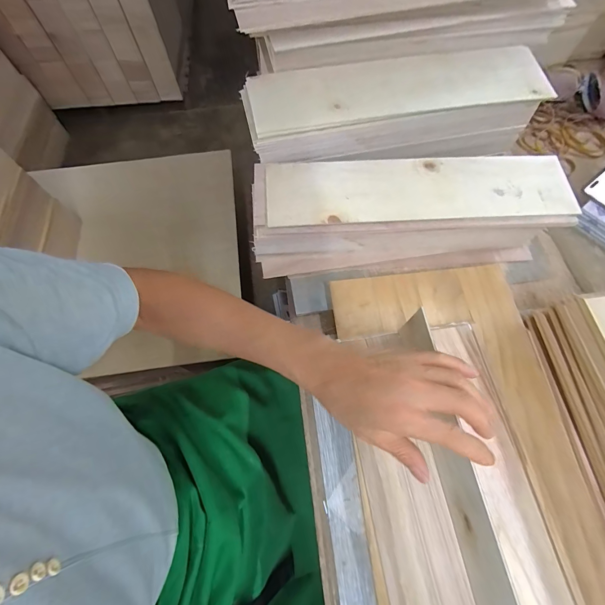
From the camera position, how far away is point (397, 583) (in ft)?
1.054

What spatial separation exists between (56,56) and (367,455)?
1.835 metres

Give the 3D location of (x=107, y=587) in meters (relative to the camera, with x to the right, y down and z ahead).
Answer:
(-0.134, 0.195, 0.215)

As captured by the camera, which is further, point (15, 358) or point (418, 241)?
point (418, 241)

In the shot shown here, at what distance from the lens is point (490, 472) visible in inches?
13.66

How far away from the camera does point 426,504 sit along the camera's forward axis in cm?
34.9

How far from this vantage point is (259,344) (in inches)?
11.11

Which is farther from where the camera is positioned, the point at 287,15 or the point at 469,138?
the point at 469,138

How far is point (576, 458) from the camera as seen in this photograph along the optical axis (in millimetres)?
366

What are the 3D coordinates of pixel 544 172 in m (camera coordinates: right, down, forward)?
(0.310, -0.166, 0.402)

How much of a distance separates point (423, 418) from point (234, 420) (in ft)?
0.957

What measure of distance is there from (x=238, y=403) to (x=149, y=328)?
0.634ft

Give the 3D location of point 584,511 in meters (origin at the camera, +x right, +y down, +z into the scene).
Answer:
(0.309, 0.229, 0.345)

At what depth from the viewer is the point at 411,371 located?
0.257 meters

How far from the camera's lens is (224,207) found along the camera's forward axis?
33.86 inches

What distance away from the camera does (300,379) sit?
0.274m

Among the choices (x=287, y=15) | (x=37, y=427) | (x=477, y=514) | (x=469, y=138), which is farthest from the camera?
(x=469, y=138)

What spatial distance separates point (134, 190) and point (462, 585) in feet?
3.317

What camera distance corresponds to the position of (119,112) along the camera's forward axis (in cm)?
155.5

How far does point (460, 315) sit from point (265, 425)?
36.3 centimetres

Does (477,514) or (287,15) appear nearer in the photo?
(477,514)

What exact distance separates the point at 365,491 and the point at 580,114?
29.06 inches

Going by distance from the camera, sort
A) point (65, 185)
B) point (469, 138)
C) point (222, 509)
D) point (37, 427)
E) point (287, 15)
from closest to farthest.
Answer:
point (37, 427), point (287, 15), point (222, 509), point (469, 138), point (65, 185)
